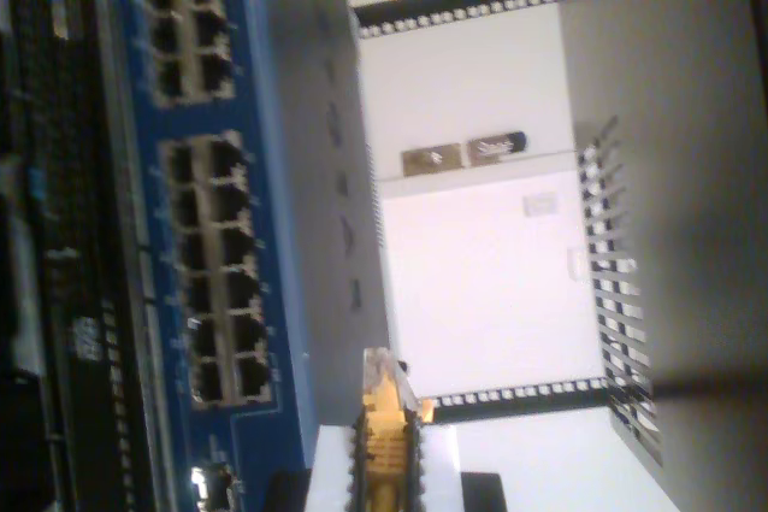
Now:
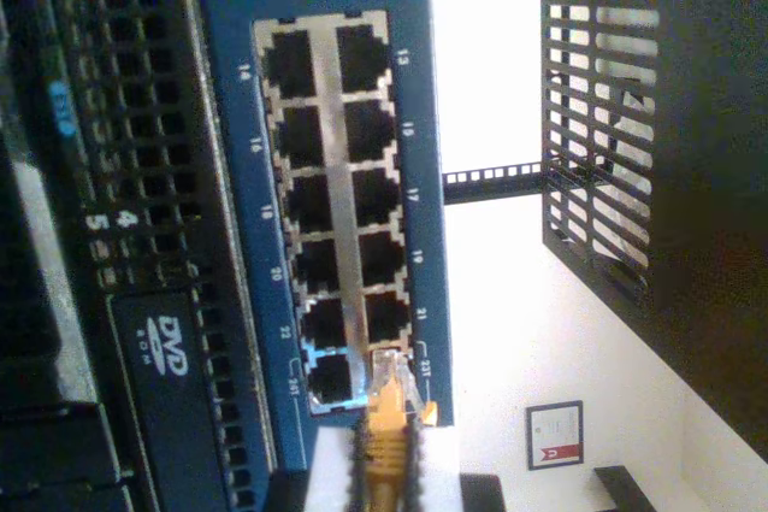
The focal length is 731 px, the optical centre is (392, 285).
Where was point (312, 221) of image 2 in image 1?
[194, 263]
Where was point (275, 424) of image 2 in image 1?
[164, 415]
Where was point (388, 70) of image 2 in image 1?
[237, 161]
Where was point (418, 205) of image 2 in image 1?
[262, 249]
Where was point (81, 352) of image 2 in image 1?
[30, 338]
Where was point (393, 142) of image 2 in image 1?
[243, 207]
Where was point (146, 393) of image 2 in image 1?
[69, 372]
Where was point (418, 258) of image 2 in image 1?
[264, 288]
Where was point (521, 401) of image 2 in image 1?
out of view
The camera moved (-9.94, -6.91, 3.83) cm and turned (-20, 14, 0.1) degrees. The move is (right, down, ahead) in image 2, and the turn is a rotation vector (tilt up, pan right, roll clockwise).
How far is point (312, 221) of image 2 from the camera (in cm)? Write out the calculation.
Match in image 1: (194, 263)
Lens distortion: small
With the camera's turn undone = (194, 263) rotated by (20, -14, -0.1) degrees = (-44, -25)
Shift in x = -44 − 312 = -356 px
Pixels from centre = -44 − 392 = -436 px
Depth = (focal length × move right − pixels from centre × move ahead) / shift = (731 × (-9.94) − (-436) × 3.83) / (-356) = (-7266.14 − (-1669.88)) / (-356) = -5596.26 / (-356) = 15.7 cm
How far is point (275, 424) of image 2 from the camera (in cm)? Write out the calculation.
Match in image 1: (164, 415)
Lens distortion: small
With the camera's turn undone = (164, 415) rotated by (20, -14, -0.1) degrees = (-54, 157)
Shift in x = -54 − 275 = -329 px
Pixels from centre = -54 − 392 = -446 px
Depth = (focal length × move right − pixels from centre × move ahead) / shift = (731 × (-9.94) − (-446) × 3.83) / (-329) = (-7266.14 − (-1708.18)) / (-329) = -5557.96 / (-329) = 16.9 cm
